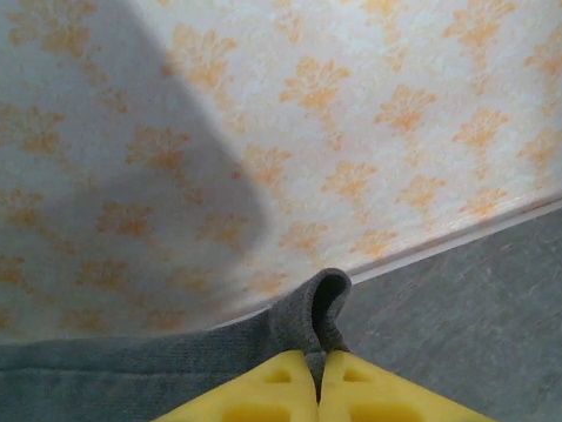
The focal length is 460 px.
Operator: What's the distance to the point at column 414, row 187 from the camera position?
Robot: 49.3 centimetres
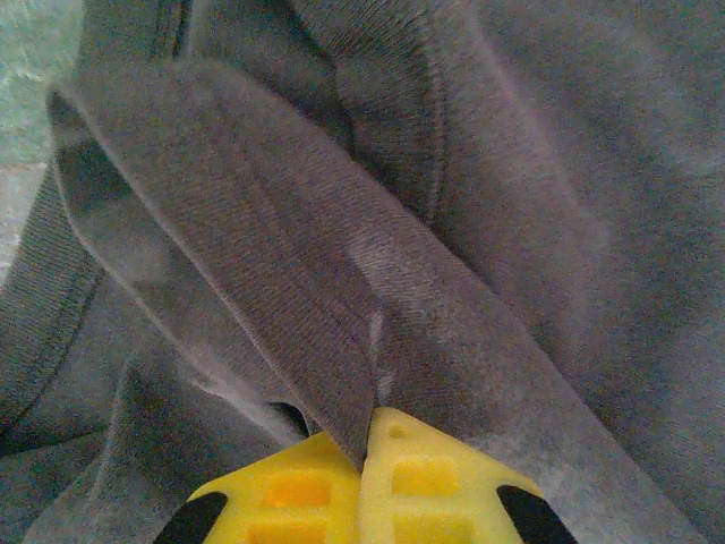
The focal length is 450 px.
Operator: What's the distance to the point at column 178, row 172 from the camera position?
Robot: 8.2 centimetres
